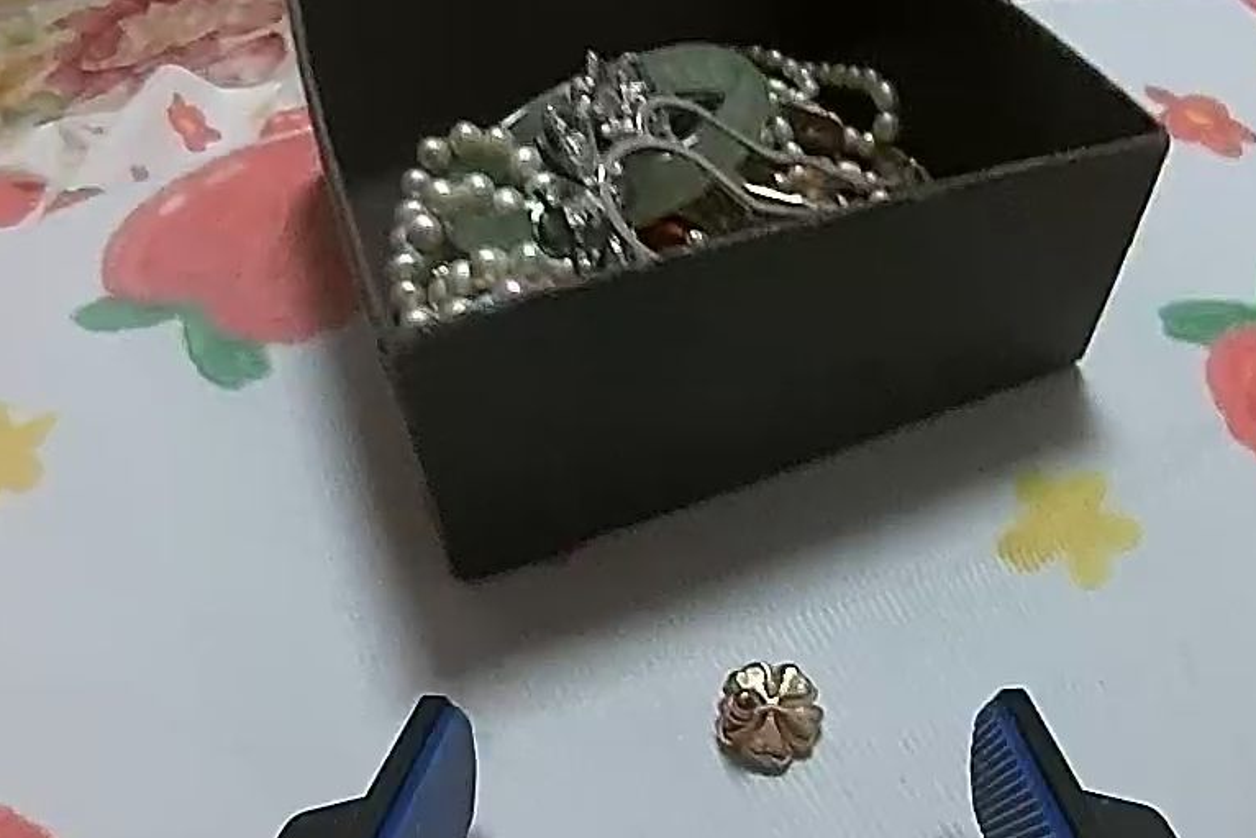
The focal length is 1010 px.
Claim one says the black box at (577, 412) is the smaller object; claim two says the gold clover-shaped flower charm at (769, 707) is the smaller object. Which is right, claim one or claim two?
A. claim one
B. claim two
B
If told to leave out the narrower object, which of the gold clover-shaped flower charm or the black box at (577, 412) would you keep?
A. the black box
B. the gold clover-shaped flower charm
A
